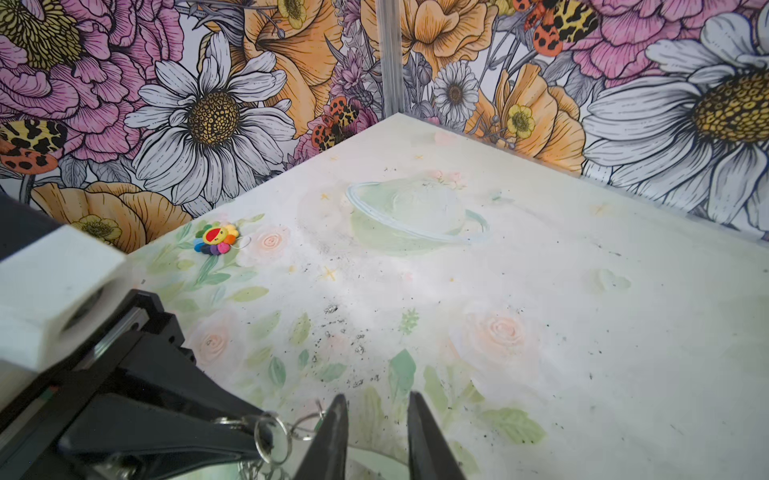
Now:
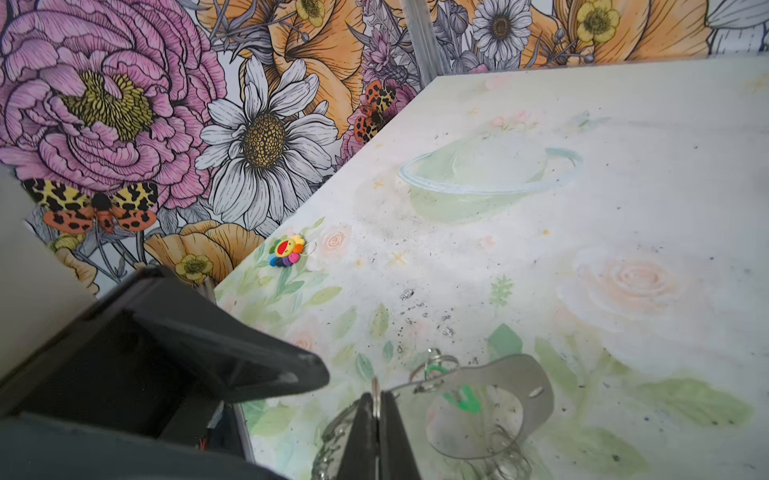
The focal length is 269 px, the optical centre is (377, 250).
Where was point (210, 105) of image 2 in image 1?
[159, 63]
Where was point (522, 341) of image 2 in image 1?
[416, 366]
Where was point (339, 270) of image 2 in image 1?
[269, 271]
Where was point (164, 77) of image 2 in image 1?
[107, 16]
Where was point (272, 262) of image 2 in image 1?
[197, 247]
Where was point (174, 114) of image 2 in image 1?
[111, 59]
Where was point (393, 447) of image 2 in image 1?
on the gripper
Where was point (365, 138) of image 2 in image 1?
[322, 146]
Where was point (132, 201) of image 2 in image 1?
[28, 138]
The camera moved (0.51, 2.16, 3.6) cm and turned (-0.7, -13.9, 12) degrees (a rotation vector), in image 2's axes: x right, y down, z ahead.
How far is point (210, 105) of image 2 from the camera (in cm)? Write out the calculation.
In image 1: (159, 63)
Lens distortion: small, but non-square pixels can throw off triangulation
Depth ~ 49.8 cm
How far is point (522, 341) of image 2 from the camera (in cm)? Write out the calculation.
In image 1: (416, 366)
Lens distortion: small, but non-square pixels can throw off triangulation
Depth ~ 25.0 cm
